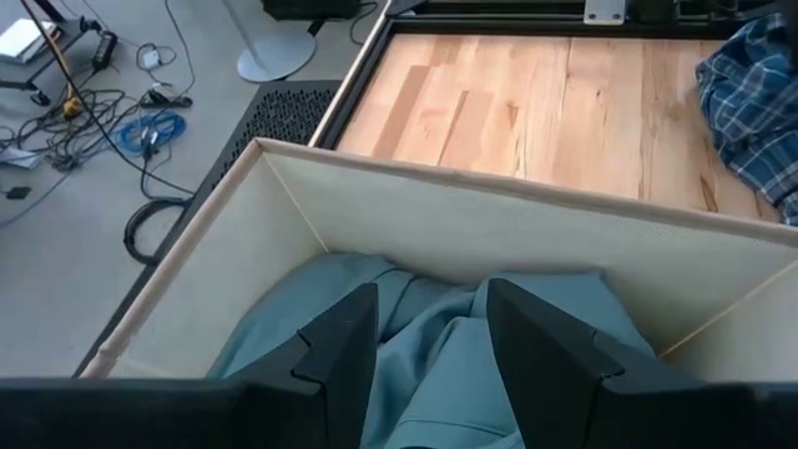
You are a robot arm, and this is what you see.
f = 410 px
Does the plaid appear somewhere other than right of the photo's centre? no
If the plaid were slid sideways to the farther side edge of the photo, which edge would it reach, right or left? left
